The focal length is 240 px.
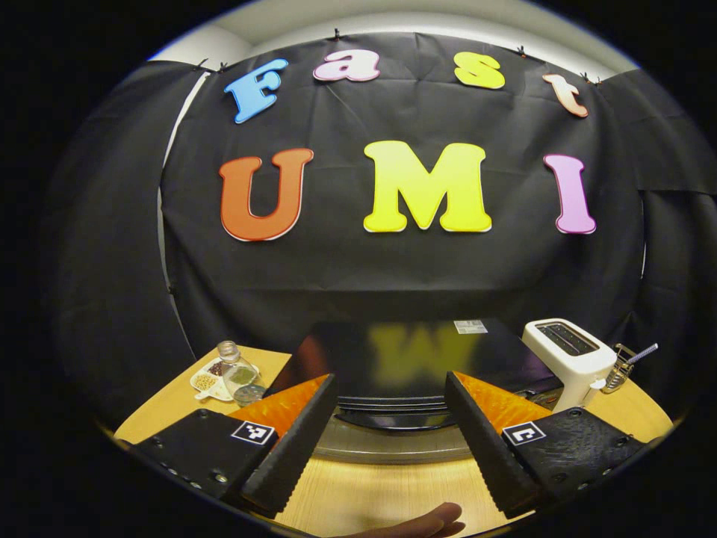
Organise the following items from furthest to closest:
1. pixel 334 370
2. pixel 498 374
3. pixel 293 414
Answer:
pixel 334 370, pixel 498 374, pixel 293 414

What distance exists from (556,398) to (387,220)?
21.38 inches

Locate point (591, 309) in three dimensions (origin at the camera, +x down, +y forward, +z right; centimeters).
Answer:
(14.3, 46.3, 71.6)

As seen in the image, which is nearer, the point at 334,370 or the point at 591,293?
the point at 334,370

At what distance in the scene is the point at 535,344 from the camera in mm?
291

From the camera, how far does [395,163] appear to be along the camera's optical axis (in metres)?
0.571

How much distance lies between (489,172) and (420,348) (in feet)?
1.865

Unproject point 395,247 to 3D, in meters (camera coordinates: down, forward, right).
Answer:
(-0.061, 0.589, 0.092)

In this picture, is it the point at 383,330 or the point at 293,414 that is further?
the point at 383,330

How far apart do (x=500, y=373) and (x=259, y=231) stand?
64.6 centimetres

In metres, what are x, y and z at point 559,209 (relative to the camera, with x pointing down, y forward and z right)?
(-0.200, 0.476, 0.553)

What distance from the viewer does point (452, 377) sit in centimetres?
12.2

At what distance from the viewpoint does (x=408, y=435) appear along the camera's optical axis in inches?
6.12

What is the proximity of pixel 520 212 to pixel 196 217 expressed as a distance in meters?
0.958

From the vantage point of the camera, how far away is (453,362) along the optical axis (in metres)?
0.232

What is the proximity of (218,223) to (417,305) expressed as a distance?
2.077ft

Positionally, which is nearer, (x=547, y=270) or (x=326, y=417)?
(x=326, y=417)

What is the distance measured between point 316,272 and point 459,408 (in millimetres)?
548

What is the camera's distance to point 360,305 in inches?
23.98

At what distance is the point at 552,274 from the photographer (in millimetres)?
511

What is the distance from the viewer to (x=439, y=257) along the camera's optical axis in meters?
0.572

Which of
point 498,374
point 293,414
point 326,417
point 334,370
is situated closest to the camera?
point 293,414

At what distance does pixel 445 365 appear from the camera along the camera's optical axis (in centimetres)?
22.8
